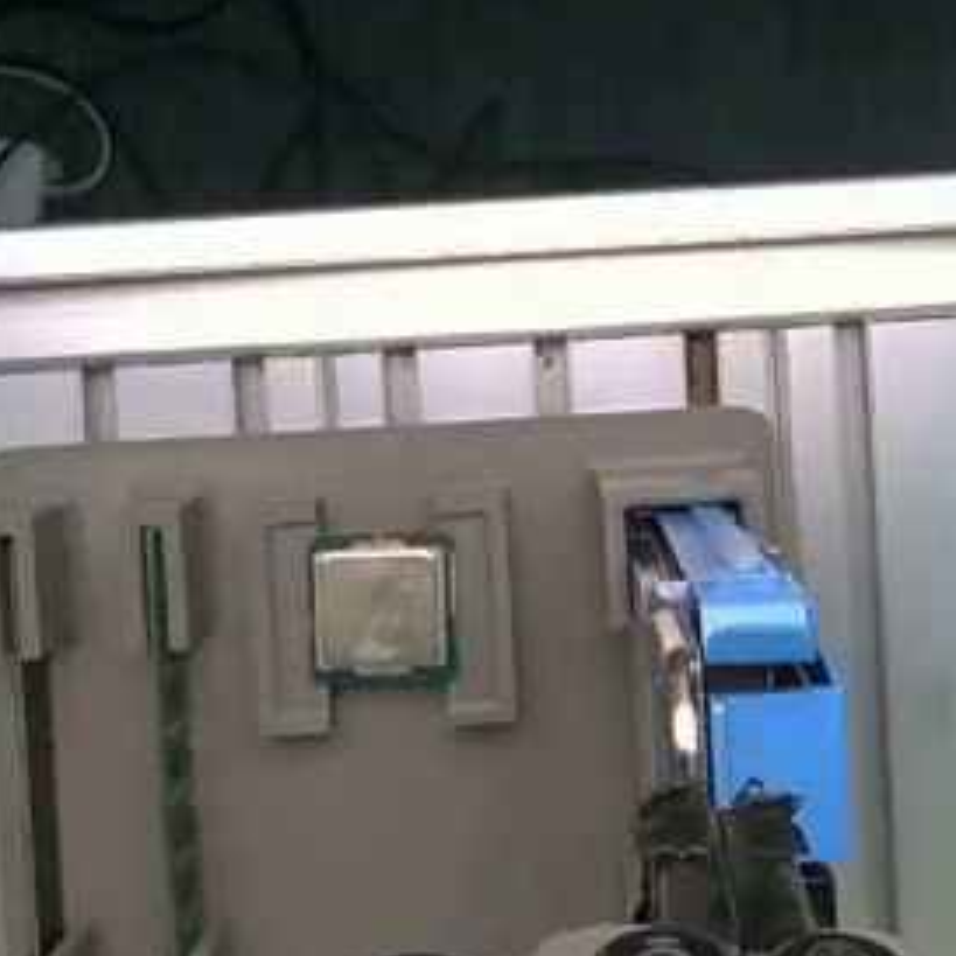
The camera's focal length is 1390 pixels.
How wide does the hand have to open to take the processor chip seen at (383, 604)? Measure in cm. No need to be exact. approx. 3 cm
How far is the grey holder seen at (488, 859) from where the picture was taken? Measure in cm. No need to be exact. approx. 36 cm
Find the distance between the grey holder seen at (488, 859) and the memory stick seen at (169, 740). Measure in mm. approx. 88 mm
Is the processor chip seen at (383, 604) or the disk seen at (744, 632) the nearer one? the disk
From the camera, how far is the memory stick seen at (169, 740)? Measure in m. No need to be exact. approx. 0.34 m
